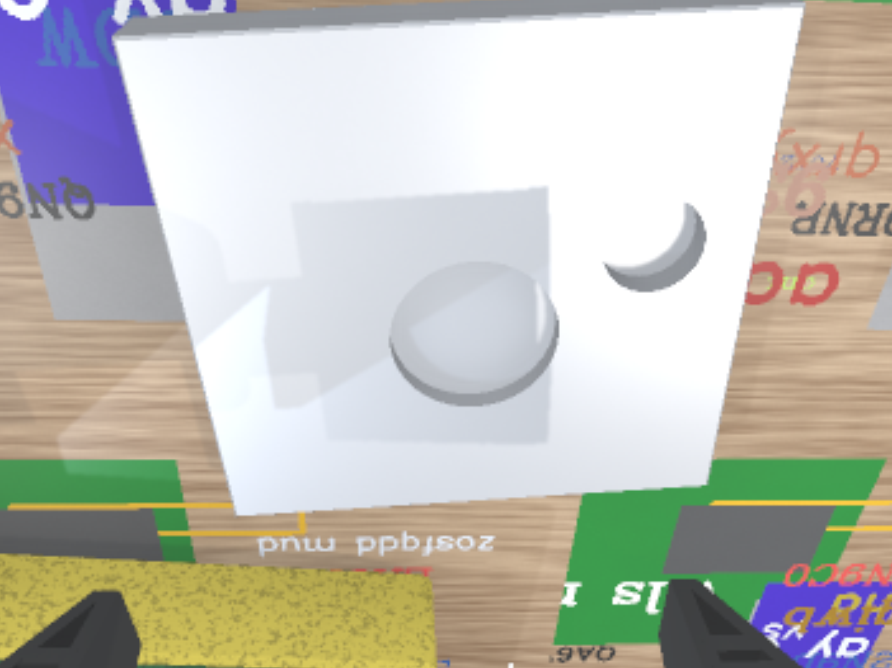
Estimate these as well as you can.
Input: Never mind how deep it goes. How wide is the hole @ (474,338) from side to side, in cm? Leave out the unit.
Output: 3
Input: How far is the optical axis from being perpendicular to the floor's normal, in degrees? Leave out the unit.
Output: 58
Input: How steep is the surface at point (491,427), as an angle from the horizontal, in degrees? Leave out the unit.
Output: 0
